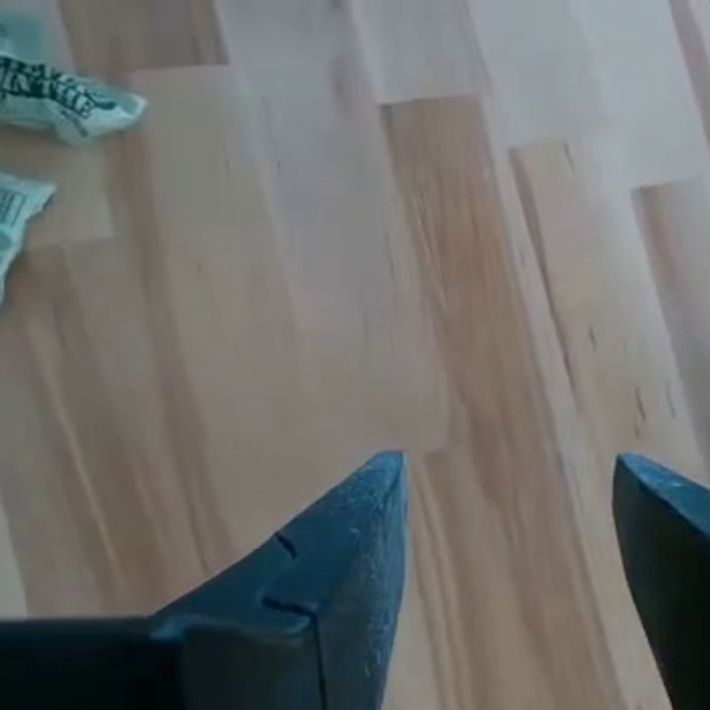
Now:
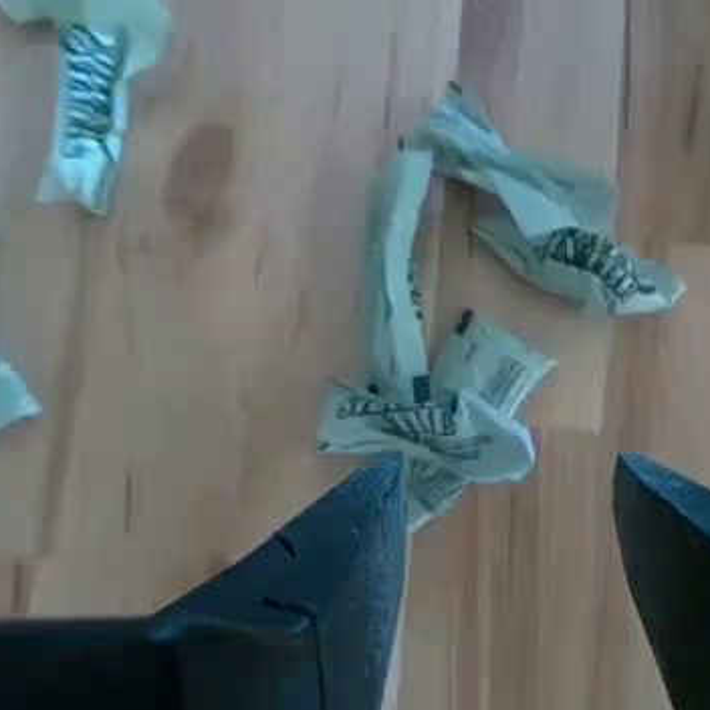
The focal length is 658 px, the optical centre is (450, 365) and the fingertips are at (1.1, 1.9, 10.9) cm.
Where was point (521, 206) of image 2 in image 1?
out of view
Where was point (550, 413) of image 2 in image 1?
[64, 230]
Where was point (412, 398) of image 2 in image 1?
out of view
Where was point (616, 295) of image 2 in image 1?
[76, 113]
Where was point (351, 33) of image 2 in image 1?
out of view
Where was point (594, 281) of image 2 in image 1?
[52, 106]
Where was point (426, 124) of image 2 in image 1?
out of view
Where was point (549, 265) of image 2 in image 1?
[10, 101]
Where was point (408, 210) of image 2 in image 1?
out of view
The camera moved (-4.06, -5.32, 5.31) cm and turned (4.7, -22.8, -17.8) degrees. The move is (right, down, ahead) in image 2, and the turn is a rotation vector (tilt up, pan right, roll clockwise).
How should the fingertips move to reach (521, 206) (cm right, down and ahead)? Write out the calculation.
Match in image 1: out of view, so can't triangulate
Depth by eye ~ 14.5 cm
Right of the camera = (x - centre x) * depth / focal length = (521 - 450) * 14.5 / 658 = 1.6 cm
Down from the camera = (y - centre y) * depth / focal length = (206 - 365) * 14.5 / 658 = -3.5 cm
From the fingertips = (right, down, depth) - fingertips = (1.6, -3.5, 14.5) - (1.1, 1.9, 10.9) = (0.5, -5.4, 3.6) cm
Between the fingers? no
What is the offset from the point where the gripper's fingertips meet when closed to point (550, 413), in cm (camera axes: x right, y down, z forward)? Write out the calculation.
Match in image 1: (64, 230)
Lens distortion: small
Corrected for the turn = (64, 230) rotated by (-4.7, 22.8, 17.8) degrees = (404, 239)
Shift in y = 239 - 413 = -174 px
Pixels from centre = 239 - 365 = -126 px
Depth = (focal length * move down - pixels from centre * move ahead) / shift = (658 * (-5.32) - (-126) * 5.31) / (-174) = (-3500.56 - (-669.06)) / (-174) = -2831.5 / (-174) = 16.3 cm
Right of the camera = (x - centre x) * depth / focal length = (550 - 450) * 16.3 / 658 = 2.5 cm
Down from the camera = (y - centre y) * depth / focal length = (413 - 365) * 16.3 / 658 = 1.2 cm
From the fingertips = (right, down, depth) - fingertips = (2.5, 1.2, 16.3) - (1.1, 1.9, 10.9) = (1.4, -0.7, 5.4) cm
Between the fingers? no
